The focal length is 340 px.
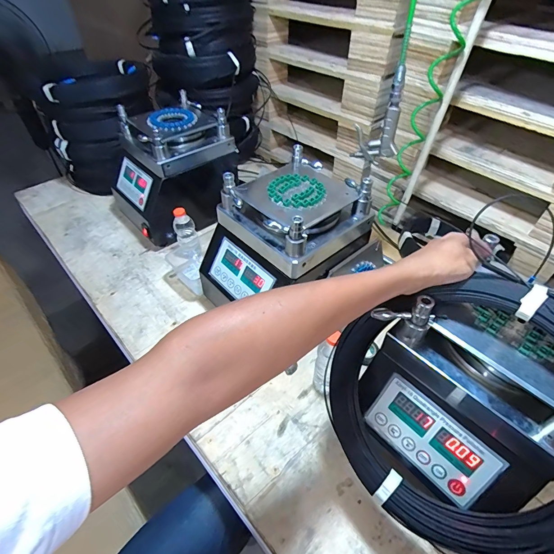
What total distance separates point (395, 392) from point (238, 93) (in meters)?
0.99

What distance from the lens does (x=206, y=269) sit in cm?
70.6

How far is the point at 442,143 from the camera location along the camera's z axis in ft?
2.88

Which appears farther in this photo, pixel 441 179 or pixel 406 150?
pixel 441 179

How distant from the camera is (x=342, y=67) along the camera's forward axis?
0.99 meters

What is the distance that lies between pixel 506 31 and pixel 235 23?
27.56 inches

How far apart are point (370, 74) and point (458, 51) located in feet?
0.93

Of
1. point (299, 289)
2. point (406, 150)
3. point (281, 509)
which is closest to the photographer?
point (299, 289)

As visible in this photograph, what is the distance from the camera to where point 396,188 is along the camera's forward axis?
1.02 m

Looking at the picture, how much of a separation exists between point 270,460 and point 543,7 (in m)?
1.36

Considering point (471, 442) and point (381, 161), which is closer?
point (471, 442)

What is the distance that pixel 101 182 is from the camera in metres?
1.08

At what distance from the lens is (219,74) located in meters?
1.04

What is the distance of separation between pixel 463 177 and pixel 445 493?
90.4 cm

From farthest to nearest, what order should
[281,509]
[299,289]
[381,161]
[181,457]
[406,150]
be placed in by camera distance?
[181,457] → [381,161] → [406,150] → [281,509] → [299,289]

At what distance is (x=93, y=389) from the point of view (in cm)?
23.2

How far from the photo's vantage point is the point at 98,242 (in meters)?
0.94

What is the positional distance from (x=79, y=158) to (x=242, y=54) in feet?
1.97

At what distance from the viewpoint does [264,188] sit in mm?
616

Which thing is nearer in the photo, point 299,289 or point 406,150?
point 299,289

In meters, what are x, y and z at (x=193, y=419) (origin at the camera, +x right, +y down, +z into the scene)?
(-0.060, 0.103, 0.243)

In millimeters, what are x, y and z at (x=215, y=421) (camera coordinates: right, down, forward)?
(-109, 254, 591)

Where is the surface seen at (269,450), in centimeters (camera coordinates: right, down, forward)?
(-1.3, 28.9, 56.1)
